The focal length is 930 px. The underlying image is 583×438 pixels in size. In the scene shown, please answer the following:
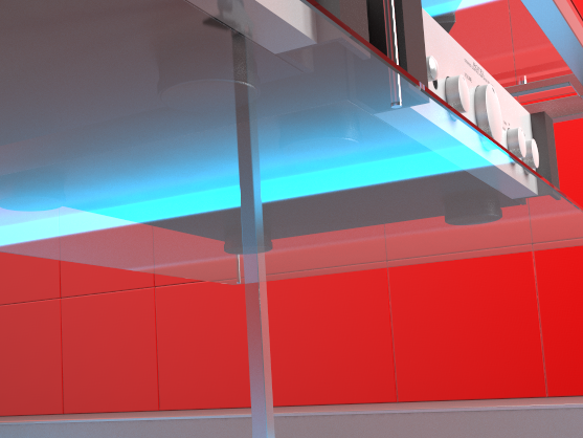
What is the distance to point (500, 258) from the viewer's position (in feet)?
10.3

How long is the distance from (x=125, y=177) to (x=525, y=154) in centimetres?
39

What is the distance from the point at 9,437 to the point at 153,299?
0.94m

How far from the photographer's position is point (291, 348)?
344 centimetres

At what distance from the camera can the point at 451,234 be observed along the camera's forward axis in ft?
3.29

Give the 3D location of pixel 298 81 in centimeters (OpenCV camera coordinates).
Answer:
(0, -7, 47)

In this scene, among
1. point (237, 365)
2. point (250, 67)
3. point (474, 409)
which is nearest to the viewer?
point (250, 67)

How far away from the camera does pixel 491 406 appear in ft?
7.59

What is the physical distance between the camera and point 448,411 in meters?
2.34

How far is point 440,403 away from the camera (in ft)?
9.33

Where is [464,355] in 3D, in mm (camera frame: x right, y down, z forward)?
(575, 458, 3153)

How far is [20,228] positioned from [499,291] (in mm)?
2505

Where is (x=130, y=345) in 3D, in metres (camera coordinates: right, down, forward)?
(-0.66, 0.52, 3.77)

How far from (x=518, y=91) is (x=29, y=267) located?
3252 millimetres

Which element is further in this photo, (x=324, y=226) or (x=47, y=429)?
(x=47, y=429)

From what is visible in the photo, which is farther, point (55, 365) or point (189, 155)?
point (55, 365)

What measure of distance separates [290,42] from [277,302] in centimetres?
310

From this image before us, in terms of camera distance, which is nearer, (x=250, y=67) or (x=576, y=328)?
(x=250, y=67)

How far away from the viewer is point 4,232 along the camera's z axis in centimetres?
83

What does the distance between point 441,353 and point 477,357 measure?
0.12 metres

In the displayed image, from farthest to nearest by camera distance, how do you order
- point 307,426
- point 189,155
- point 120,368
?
point 120,368 → point 307,426 → point 189,155

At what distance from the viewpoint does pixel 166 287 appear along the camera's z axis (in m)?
3.73

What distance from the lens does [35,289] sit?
4042 millimetres
